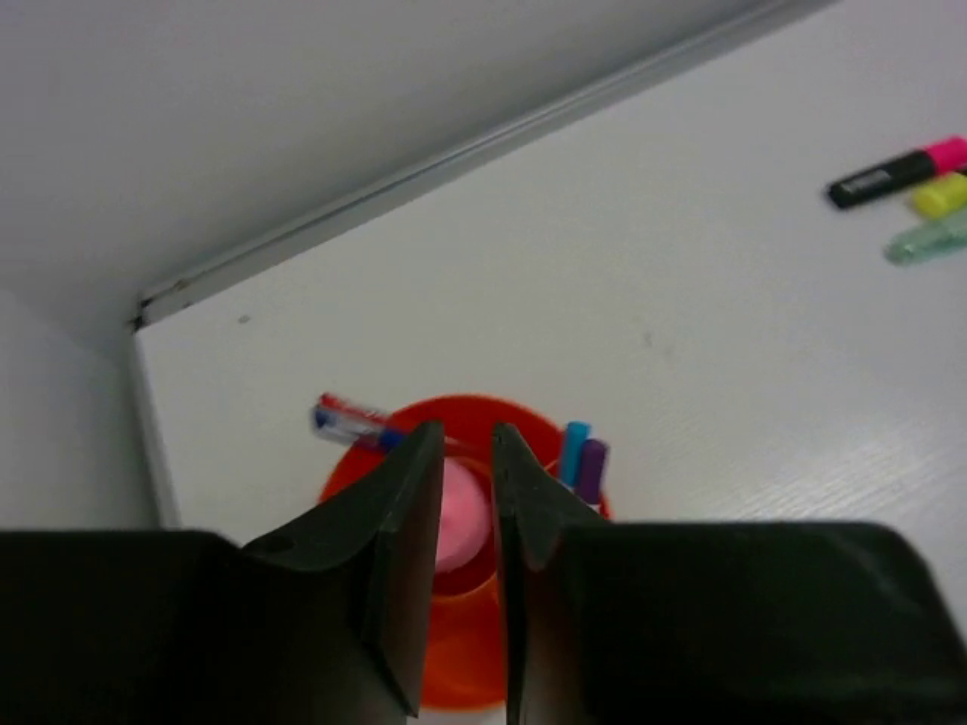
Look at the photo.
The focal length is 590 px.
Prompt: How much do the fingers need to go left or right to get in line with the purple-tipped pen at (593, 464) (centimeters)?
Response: It's 5.5 centimeters to the right.

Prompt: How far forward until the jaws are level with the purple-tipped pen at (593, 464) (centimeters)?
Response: It's 5.8 centimeters.

